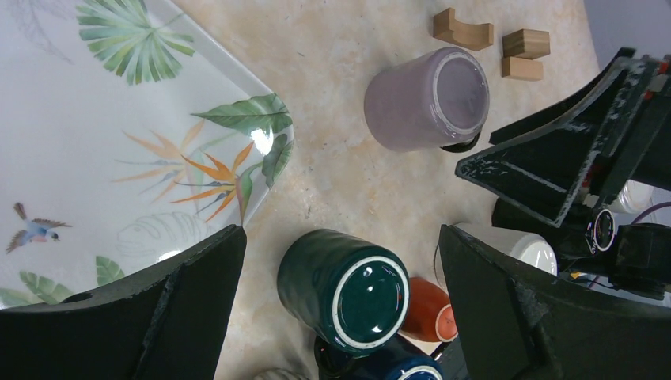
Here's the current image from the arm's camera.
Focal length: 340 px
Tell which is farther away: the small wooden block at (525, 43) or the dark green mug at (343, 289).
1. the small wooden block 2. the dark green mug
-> 1. the small wooden block
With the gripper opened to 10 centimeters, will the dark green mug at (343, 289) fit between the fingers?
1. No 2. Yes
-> 2. Yes
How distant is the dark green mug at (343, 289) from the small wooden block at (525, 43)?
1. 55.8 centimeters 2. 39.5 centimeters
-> 2. 39.5 centimeters
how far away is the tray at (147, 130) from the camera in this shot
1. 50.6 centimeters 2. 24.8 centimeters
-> 2. 24.8 centimeters
